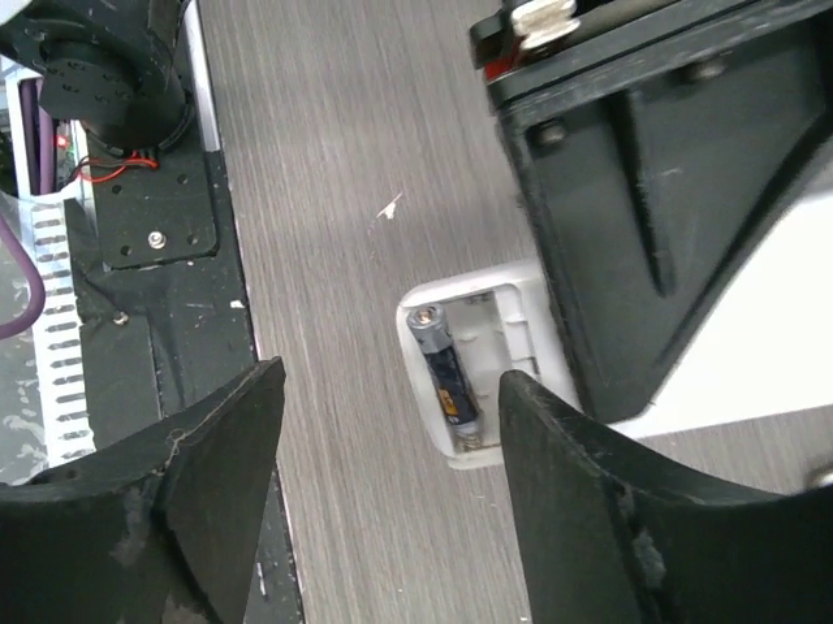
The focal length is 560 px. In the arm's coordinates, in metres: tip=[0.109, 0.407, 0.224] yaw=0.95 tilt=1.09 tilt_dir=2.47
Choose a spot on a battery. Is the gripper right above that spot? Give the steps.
Battery: at (430, 328)
Going straight down, the gripper lands at: (366, 408)
Gap right in the picture ≈ 0.009 m
Gap up in the picture ≈ 0.011 m
Picture right, in the arm's axes = (cos(yaw), sin(yaw)) = (cos(0.95), sin(0.95)) = (0.582, 0.813)
Picture up, in the arm's axes = (-sin(yaw), cos(yaw)) = (-0.813, 0.582)
Move = gap right × picture right + gap up × picture up = 0.009 × (0.582, 0.813) + 0.011 × (-0.813, 0.582) = (-0.004, 0.014) m
Goal = tip + move = (0.109, 0.407) + (-0.004, 0.014) = (0.105, 0.421) m
Distance to move = √((-0.004)² + 0.014²) = 0.015 m
Lined up (within 0.02 m)? 0.015 < 0.02, so yes
